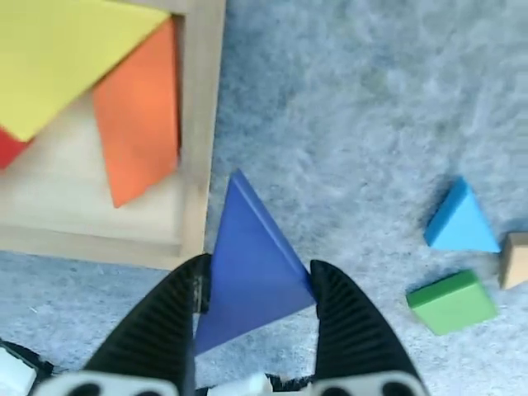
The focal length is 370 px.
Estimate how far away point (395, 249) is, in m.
0.173
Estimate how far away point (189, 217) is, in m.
0.151
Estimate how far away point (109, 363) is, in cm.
7.8
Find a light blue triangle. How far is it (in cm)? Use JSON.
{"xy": [461, 221], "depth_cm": 14.8}
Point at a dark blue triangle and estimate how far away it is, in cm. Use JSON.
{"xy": [248, 264], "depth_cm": 11.5}
